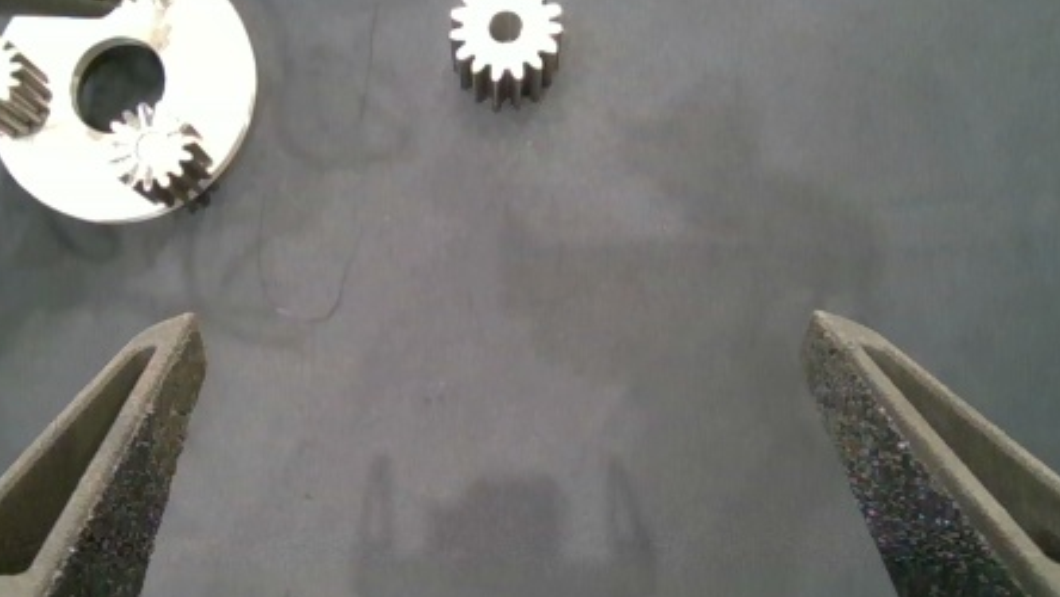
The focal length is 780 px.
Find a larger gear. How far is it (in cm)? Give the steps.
Pixel: (507, 29)
Edge pixels: (452, 41), (559, 41)
Apparent span = 559 - 452 = 107 px
True span ~ 4.8 cm
Depth = focal length * true span / apparent span = 780 * 4.8 / 107 = 35.0 cm
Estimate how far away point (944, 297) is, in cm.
34.5
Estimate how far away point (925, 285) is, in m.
0.35
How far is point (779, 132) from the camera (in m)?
0.36
